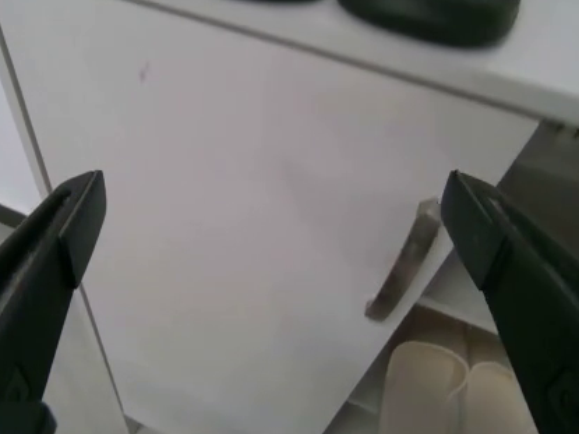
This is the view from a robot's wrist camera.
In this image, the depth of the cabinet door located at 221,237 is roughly 320 mm.
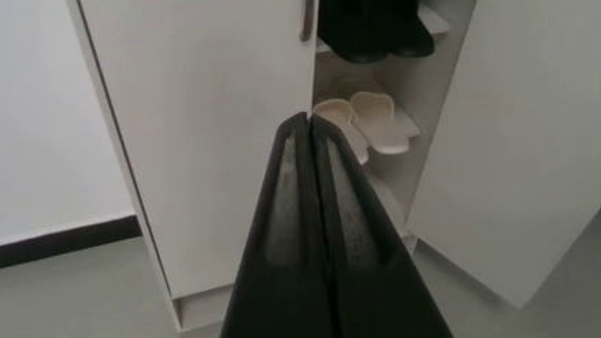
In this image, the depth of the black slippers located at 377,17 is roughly 724 mm.
